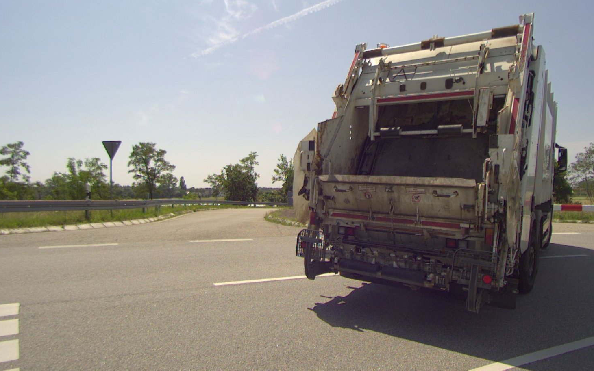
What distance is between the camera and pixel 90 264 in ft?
21.7

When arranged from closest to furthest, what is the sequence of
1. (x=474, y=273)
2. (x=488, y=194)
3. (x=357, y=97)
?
(x=488, y=194) < (x=474, y=273) < (x=357, y=97)

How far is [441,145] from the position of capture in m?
5.38

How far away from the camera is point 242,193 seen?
188 ft

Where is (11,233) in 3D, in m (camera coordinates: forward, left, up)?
(9.75, 7.05, -1.15)

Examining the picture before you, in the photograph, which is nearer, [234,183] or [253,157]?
[234,183]

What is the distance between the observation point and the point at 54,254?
721cm

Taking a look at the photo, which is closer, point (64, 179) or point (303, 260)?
point (303, 260)

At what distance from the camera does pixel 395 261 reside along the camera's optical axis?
169 inches

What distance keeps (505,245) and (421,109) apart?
2.43 meters

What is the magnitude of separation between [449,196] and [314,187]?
1624 mm

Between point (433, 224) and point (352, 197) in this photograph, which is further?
point (352, 197)

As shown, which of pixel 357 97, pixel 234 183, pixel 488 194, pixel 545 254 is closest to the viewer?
pixel 488 194

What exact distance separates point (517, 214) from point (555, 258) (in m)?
5.07

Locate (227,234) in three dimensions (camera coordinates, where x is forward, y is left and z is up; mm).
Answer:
(10660, 1874, -1260)

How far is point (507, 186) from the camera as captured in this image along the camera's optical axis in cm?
419

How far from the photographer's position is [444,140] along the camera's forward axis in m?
5.47

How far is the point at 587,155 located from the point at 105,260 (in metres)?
36.6

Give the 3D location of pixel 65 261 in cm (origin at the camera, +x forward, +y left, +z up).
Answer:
(681, 399, -126)

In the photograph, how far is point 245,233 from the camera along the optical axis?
11.0m

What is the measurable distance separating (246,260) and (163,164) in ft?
117

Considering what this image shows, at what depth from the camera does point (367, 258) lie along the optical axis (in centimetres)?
447

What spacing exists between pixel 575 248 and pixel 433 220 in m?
8.10
